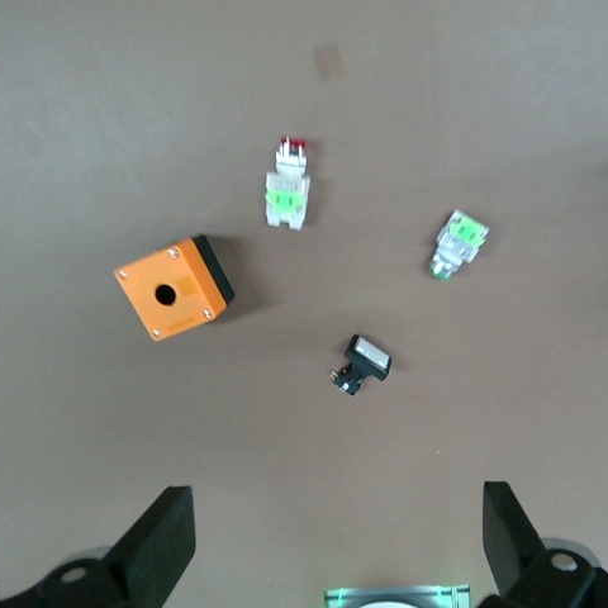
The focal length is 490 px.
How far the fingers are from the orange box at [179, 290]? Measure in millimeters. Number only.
352
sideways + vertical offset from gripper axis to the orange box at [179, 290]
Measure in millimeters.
172 left / 54 up
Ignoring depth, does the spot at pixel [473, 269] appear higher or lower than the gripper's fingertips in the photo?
higher
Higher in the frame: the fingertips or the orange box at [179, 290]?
the orange box at [179, 290]
